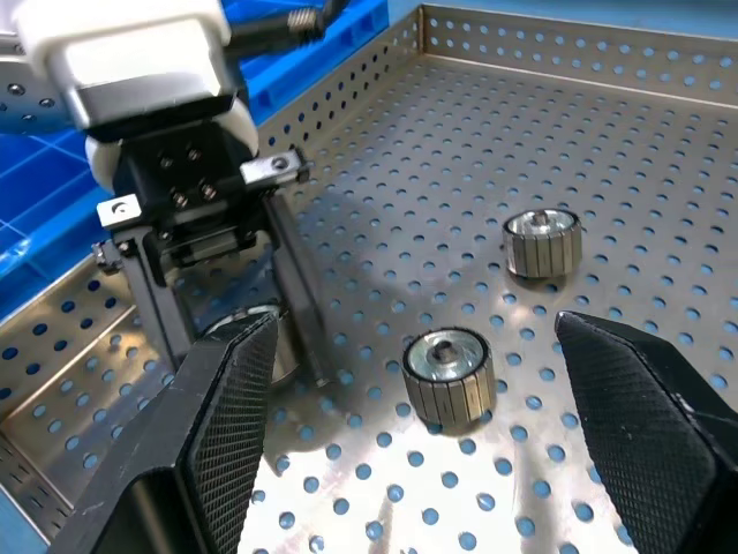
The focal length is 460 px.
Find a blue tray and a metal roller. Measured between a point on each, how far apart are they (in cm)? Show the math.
Blue tray: pixel (50, 227), depth ≈ 25.5 cm
Metal roller: pixel (446, 364), depth ≈ 18.8 cm
Offset across the image ≈ 22.1 cm
Depth offset = 25.5 − 18.8 = 6.7 cm
Total distance = √(offset across the image² + depth offset²) = √(22.1² + 6.7²) = 23.1 cm
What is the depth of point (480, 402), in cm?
18.5
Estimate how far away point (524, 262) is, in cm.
23.6
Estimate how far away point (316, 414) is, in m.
0.211
